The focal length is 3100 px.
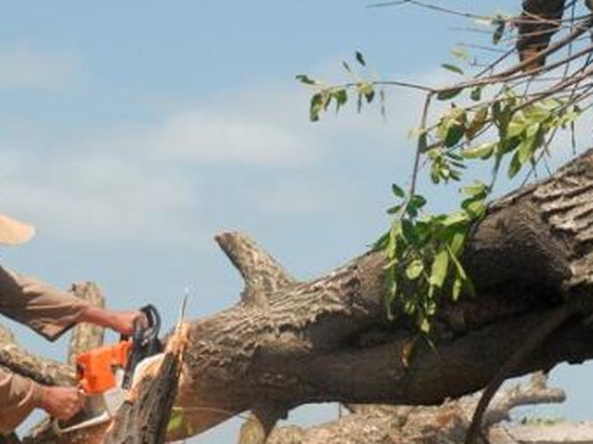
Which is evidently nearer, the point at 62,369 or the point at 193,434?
the point at 193,434

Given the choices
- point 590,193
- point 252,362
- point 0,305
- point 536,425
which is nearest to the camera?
point 590,193

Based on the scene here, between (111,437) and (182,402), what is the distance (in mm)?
1931

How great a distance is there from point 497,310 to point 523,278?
1.04ft

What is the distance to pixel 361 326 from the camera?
967 centimetres

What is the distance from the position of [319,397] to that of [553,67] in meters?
1.61

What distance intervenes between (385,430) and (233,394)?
16.3 feet

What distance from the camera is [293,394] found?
401 inches

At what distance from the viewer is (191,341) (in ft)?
34.2

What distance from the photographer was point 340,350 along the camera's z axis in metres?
9.79

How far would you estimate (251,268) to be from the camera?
10915 millimetres

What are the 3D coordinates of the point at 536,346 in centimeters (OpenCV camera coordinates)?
(69, 36, 893)

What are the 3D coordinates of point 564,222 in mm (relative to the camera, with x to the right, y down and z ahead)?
(739, 2, 8554)

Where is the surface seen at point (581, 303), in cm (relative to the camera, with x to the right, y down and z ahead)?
(80, 23, 870)

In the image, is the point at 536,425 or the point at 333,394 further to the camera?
the point at 536,425

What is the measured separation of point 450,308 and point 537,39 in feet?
9.10

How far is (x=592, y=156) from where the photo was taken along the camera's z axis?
28.7 feet

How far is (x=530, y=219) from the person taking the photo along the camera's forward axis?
8666 mm

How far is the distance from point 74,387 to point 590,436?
33.7ft

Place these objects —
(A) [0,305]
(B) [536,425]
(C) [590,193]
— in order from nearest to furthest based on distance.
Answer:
(C) [590,193], (A) [0,305], (B) [536,425]

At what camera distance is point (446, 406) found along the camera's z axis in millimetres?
18696

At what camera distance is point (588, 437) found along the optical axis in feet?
71.6
